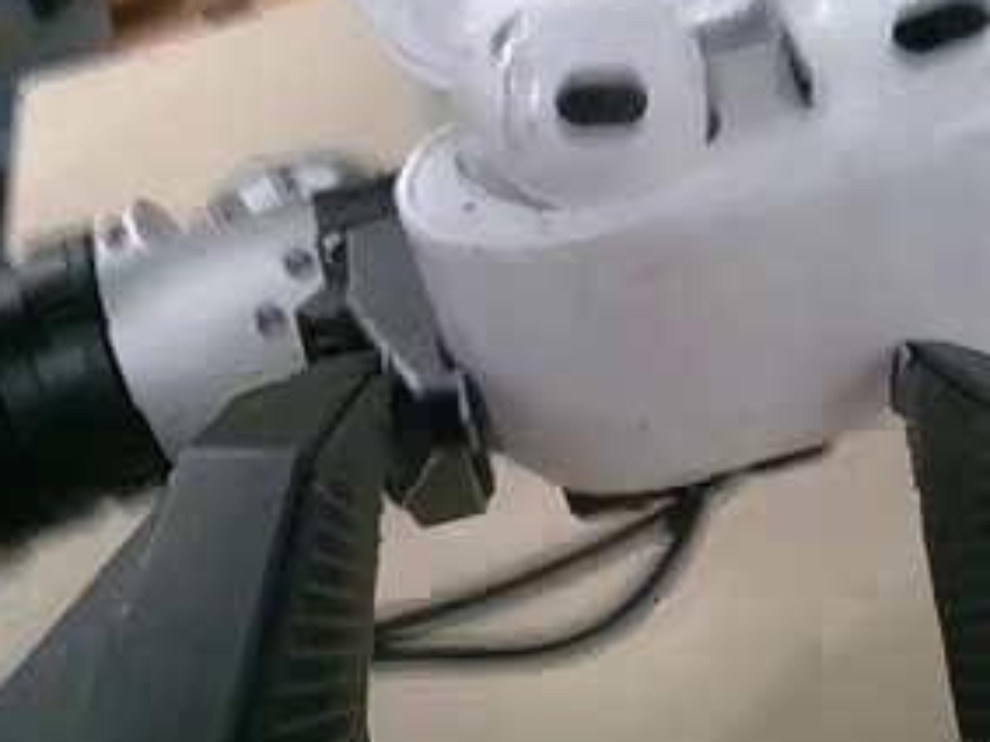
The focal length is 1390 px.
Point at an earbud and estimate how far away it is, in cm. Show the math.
Position in the image: (585, 106)
Endpoints: (456, 98), (704, 98)
Apparent size = 704 − 456 = 248 px
Actual size ≈ 1.9 cm
Depth = focal length × actual size ÷ apparent size = 1390 × 1.9 ÷ 248 = 10.6 cm
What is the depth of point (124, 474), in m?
0.247
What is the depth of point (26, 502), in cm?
24.4
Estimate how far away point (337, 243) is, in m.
0.232
